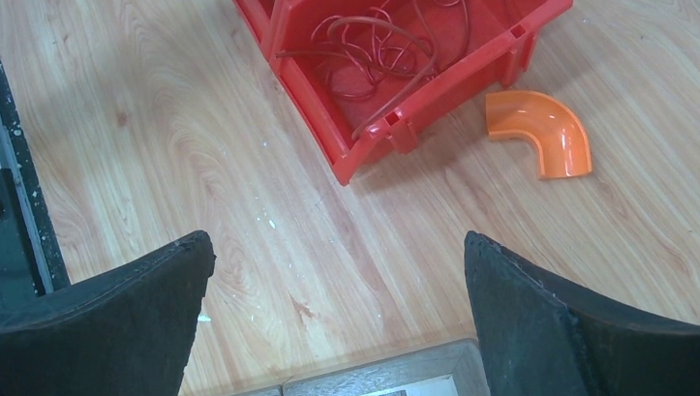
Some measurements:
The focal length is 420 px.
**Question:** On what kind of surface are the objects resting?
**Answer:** The objects are resting on a light brown surface with a wood-grain pattern.

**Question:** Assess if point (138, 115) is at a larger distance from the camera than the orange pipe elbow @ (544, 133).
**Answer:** yes

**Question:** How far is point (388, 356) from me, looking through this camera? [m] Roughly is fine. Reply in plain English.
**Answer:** Point (388, 356) sits about 0.31 m away.

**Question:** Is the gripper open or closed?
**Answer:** The gripper is open.

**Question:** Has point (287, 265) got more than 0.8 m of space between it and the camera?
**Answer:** no

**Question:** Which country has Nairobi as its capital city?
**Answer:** Nairobi is the capital city of Kenya.

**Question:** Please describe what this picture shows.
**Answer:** Two dark gripper fingers extend over a wood-grain surface that holds a red plastic bin containing reddish bands or cords, a curved orange piece, and a partly visible grey-framed object.

